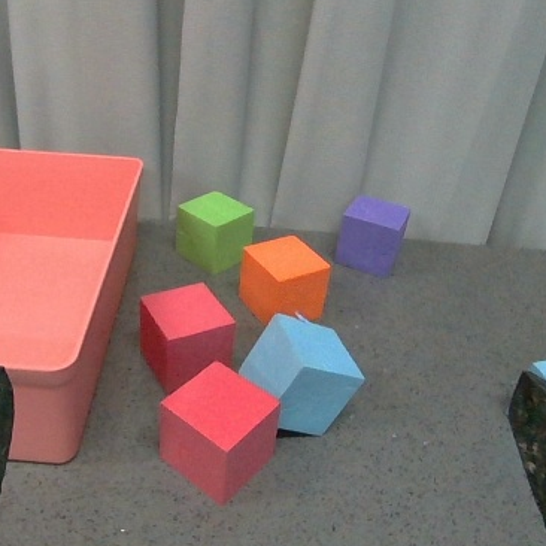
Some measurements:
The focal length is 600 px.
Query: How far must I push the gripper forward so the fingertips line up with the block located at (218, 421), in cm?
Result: 21.3 centimeters
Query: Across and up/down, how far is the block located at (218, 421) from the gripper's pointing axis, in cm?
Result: 0.1 centimeters to the right / 20.7 centimeters down
